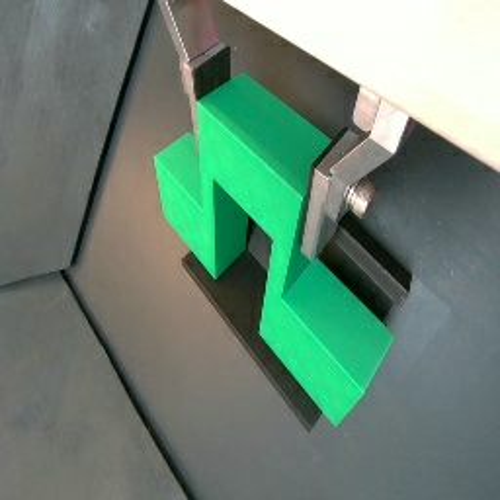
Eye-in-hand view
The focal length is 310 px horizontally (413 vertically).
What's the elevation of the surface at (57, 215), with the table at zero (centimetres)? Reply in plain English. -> It's 2.5 cm up.
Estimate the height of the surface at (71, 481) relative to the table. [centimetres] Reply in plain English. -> Its height is 5.8 cm.
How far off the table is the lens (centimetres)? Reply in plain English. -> It's 20.4 cm up.
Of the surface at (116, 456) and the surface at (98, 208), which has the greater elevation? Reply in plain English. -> The surface at (116, 456) is higher.
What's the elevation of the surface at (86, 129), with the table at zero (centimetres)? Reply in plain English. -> It's 2.1 cm up.
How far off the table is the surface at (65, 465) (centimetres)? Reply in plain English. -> It's 5.7 cm up.
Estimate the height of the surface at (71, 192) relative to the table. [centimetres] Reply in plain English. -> It's 2.0 cm up.
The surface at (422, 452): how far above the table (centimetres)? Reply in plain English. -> It's 0.0 cm up.
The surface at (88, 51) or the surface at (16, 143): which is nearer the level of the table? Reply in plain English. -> It's the surface at (88, 51).
